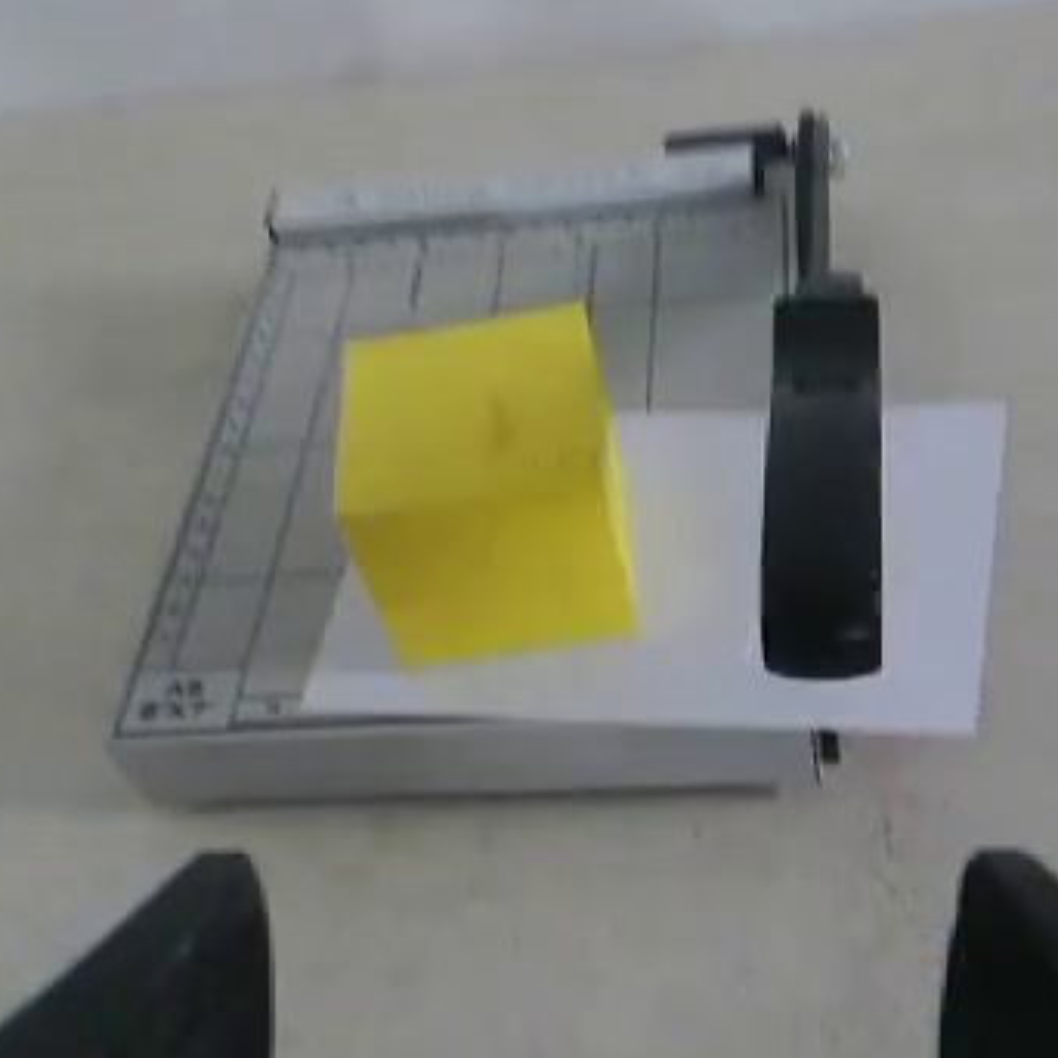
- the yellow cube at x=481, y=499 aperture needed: 6.3 cm.
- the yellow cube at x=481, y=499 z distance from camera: 33.3 cm.
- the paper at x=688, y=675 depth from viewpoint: 36.4 cm.
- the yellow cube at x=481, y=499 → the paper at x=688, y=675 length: 6.9 cm.
